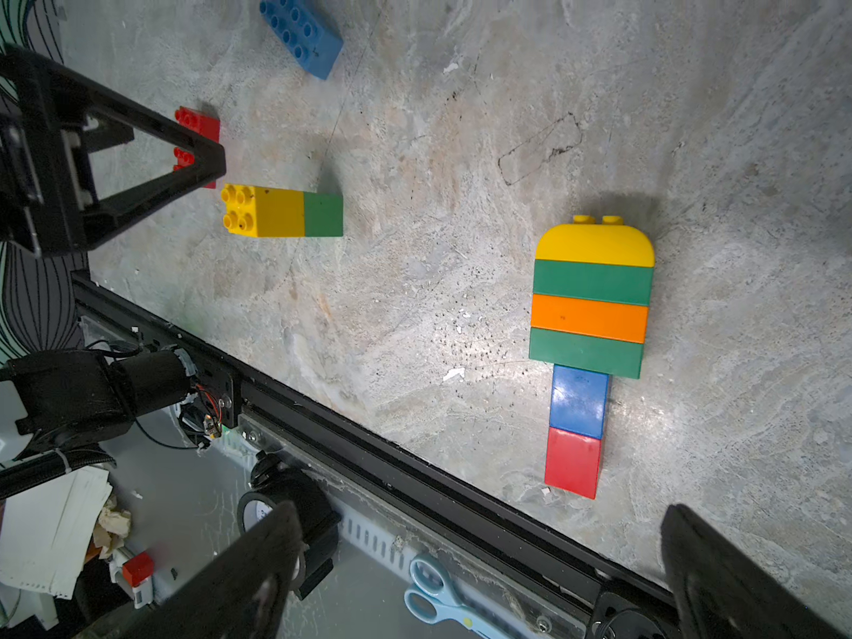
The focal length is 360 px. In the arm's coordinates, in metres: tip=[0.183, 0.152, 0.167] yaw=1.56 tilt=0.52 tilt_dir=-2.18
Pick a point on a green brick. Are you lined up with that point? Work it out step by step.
Green brick: pixel (593, 354)
Going straight down, the gripper lands at: (576, 374)
Error right in the image ≈ 0.010 m
Error up in the image ≈ 0.012 m
Image right, in the arm's axes = (cos(yaw), sin(yaw)) = (cos(1.56), sin(1.56)) = (0.011, 1.000)
Image up, in the arm's axes = (-sin(yaw), cos(yaw)) = (-1.000, 0.011)
Move = error right × image right + error up × image up = 0.010 × (0.011, 1.000) + 0.012 × (-1.000, 0.011) = (-0.012, 0.010) m
Goal = tip + move = (0.183, 0.152) + (-0.012, 0.010) = (0.171, 0.162) m
Length of the move = √((-0.012)² + 0.010²) = 0.016 m
Lined up (within 0.02 m)? 0.016 < 0.02, so yes
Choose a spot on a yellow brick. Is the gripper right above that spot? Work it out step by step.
Yellow brick: pixel (263, 210)
Going straight down, the gripper lands at: (576, 374)
Error right in the image ≈ -0.208 m
Error up in the image ≈ 0.090 m
Image right, in the arm's axes = (cos(yaw), sin(yaw)) = (cos(1.56), sin(1.56)) = (0.011, 1.000)
Image up, in the arm's axes = (-sin(yaw), cos(yaw)) = (-1.000, 0.011)
Move = error right × image right + error up × image up = -0.208 × (0.011, 1.000) + 0.090 × (-1.000, 0.011) = (-0.092, -0.207) m
Goal = tip + move = (0.183, 0.152) + (-0.092, -0.207) = (0.091, -0.055) m
Length of the move = √((-0.092)² + (-0.207)²) = 0.227 m
Lined up (within 0.02 m)? 0.227 ≥ 0.02, so no
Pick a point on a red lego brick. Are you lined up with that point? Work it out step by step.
Red lego brick: pixel (572, 455)
Going straight down, the gripper lands at: (576, 374)
Error right in the image ≈ 0.001 m
Error up in the image ≈ -0.049 m
Image right, in the arm's axes = (cos(yaw), sin(yaw)) = (cos(1.56), sin(1.56)) = (0.011, 1.000)
Image up, in the arm's axes = (-sin(yaw), cos(yaw)) = (-1.000, 0.011)
Move = error right × image right + error up × image up = 0.001 × (0.011, 1.000) + (-0.049) × (-1.000, 0.011) = (0.049, 0.000) m
Goal = tip + move = (0.183, 0.152) + (0.049, 0.000) = (0.232, 0.152) m
Length of the move = √(0.049² + 0.000²) = 0.049 m
Lined up (within 0.02 m)? 0.049 ≥ 0.02, so no
